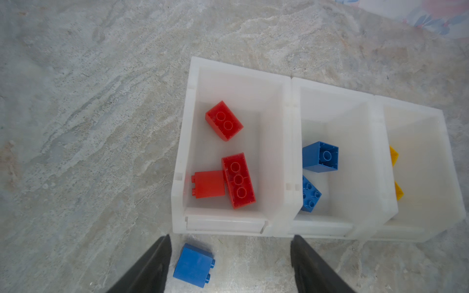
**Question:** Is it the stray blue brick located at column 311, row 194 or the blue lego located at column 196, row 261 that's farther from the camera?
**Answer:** stray blue brick

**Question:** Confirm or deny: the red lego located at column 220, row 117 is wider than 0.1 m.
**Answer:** No.

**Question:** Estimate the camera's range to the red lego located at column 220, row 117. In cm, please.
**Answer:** 23.6

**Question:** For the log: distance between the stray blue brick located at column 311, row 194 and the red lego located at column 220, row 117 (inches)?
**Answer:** 6.5

